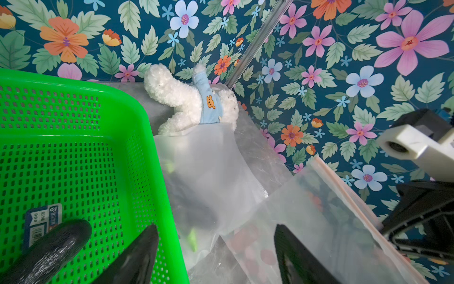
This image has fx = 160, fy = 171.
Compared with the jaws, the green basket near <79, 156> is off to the left.
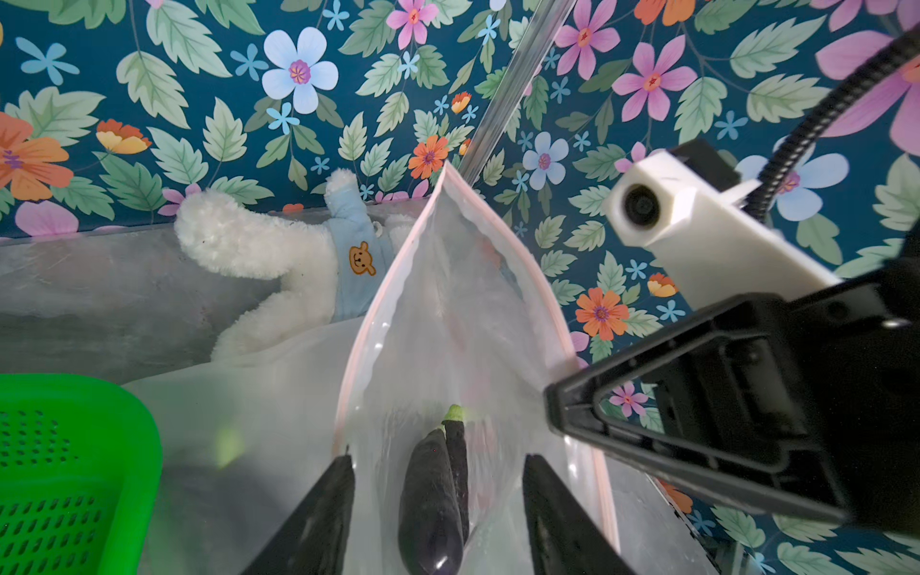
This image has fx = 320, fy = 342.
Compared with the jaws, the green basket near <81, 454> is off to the left.
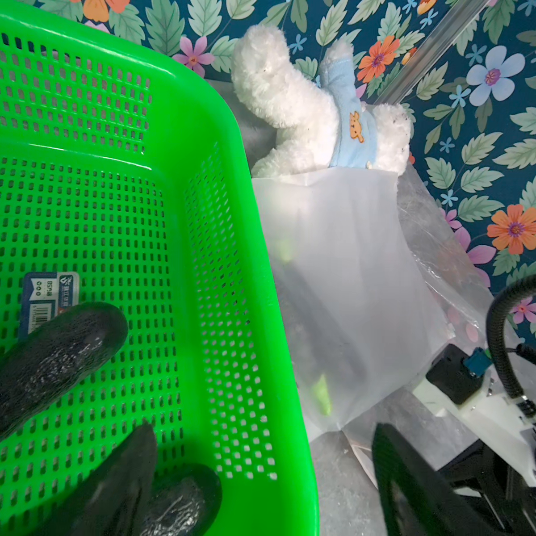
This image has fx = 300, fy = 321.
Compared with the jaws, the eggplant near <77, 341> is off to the left.
